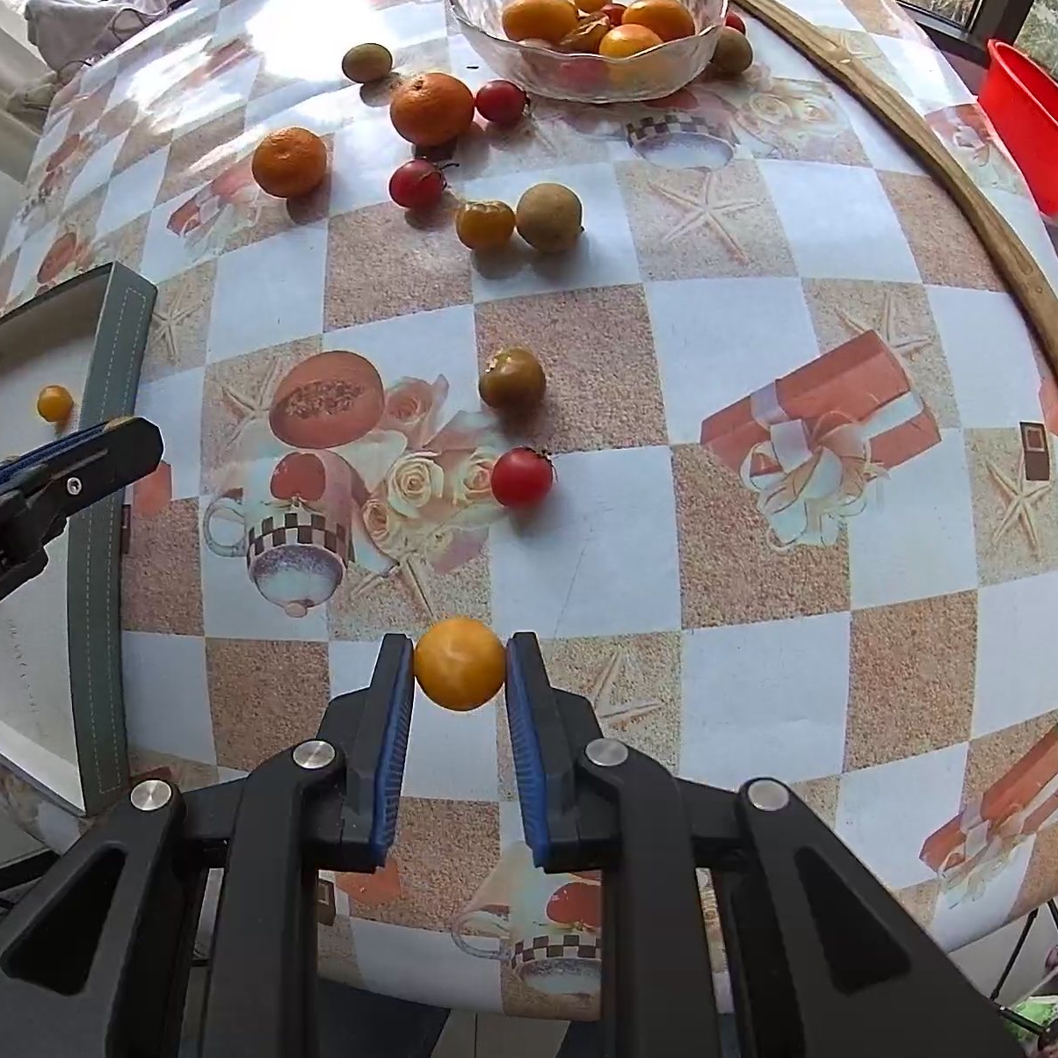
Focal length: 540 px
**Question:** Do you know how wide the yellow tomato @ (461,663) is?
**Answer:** 2.0 centimetres

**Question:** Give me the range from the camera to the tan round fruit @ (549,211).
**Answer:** 16.9 centimetres

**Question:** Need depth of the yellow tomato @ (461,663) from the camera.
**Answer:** 11.1 centimetres

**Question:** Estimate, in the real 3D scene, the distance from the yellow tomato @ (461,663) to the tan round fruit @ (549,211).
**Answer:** 15.4 centimetres

